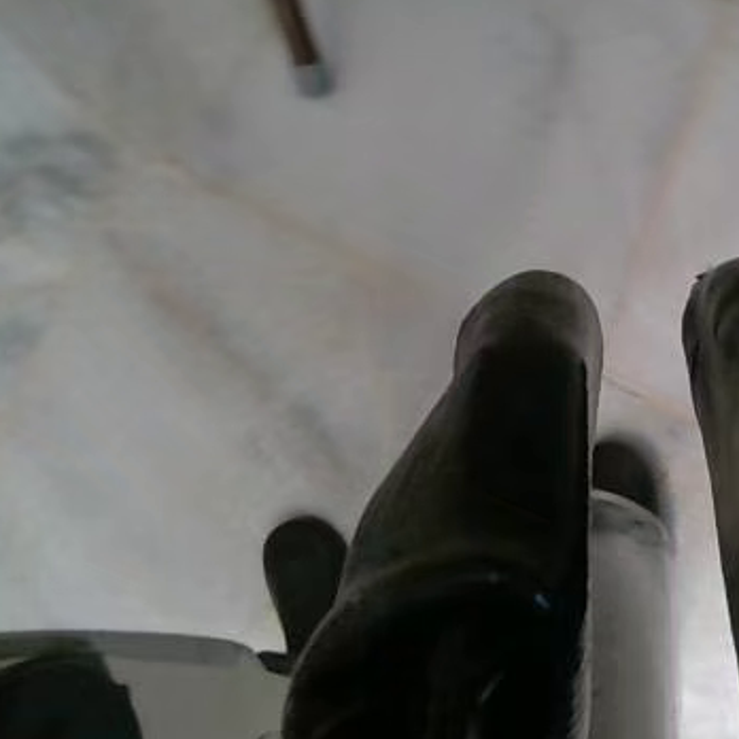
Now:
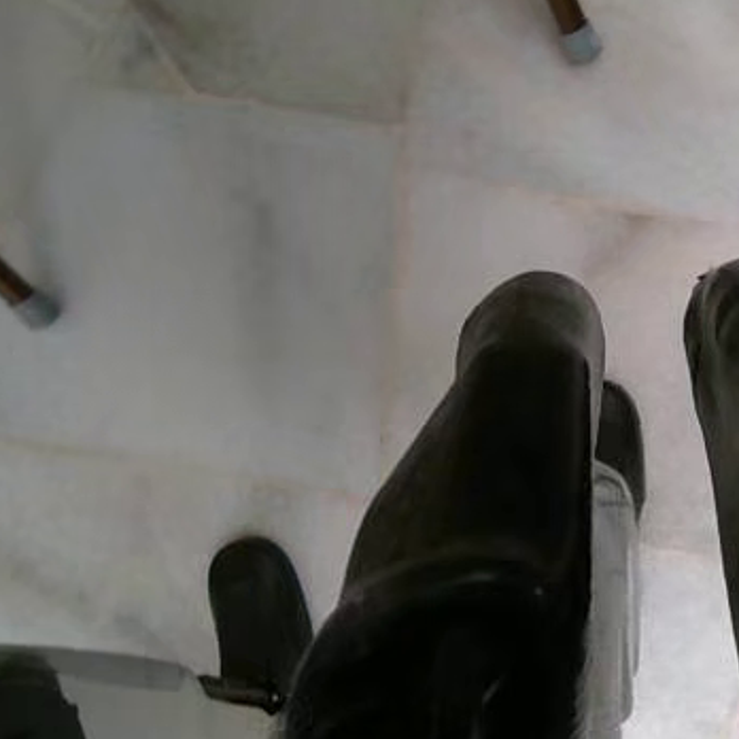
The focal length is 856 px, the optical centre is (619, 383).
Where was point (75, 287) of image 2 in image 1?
[351, 67]
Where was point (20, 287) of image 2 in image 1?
[309, 50]
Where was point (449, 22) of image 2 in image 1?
out of view
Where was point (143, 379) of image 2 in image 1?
[394, 178]
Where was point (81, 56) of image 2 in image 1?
out of view
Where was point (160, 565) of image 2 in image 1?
[353, 368]
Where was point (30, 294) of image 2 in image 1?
[315, 60]
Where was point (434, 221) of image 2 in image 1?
[734, 109]
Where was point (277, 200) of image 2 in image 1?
[584, 41]
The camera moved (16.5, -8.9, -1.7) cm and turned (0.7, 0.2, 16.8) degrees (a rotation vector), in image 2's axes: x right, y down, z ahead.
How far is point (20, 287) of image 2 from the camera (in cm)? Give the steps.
Match in image 1: (309, 50)
Lens distortion: small
With the camera's turn undone = (309, 50) rotated by (-0.7, -0.2, -16.8) degrees = (226, 165)
Disparity in x = 226 - 20 = 206 px
Pixels from centre = 226 - 619 = -393 px
Depth = (focal length × move right - pixels from centre × move ahead) / disparity = (856 × 16.5 - (-393) × (-1.7)) / 206 = (14124 - 668.1) / 206 = 13455.9 / 206 = 65.3 cm
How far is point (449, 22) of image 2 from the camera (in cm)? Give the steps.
Match in image 1: out of view, so can't triangulate
Depth by eye ≈ 64.9 cm
